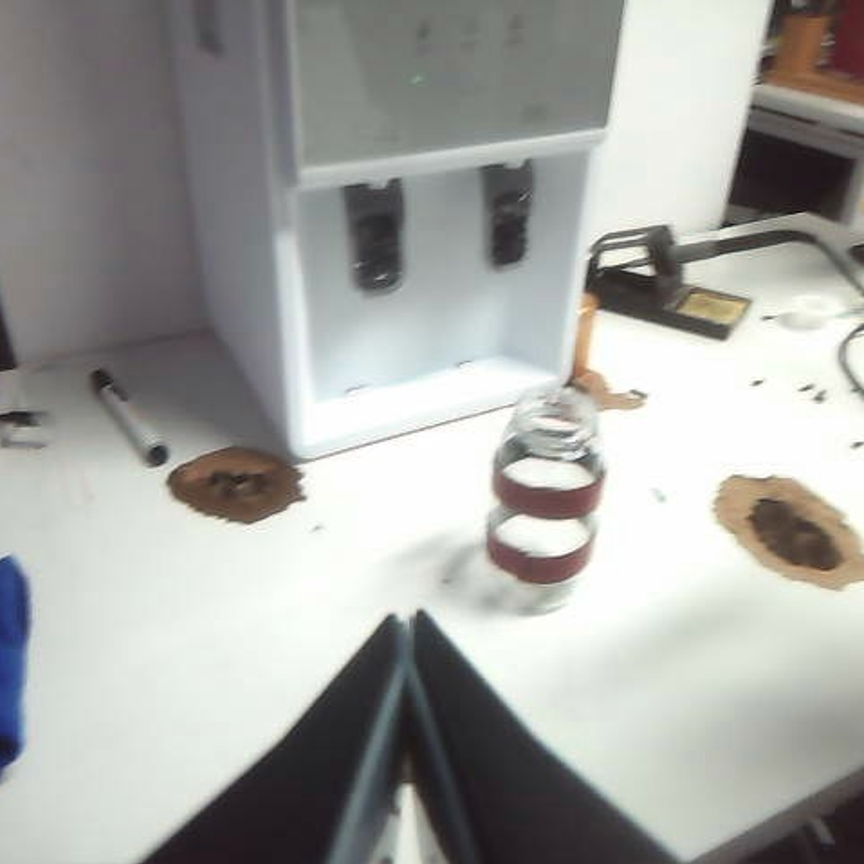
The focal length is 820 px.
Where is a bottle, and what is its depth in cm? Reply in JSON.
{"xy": [551, 460], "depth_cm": 45.3}
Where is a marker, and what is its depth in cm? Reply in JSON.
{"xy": [145, 441], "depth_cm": 65.7}
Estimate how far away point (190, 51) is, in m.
0.643
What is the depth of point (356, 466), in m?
0.641
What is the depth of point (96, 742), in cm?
44.4
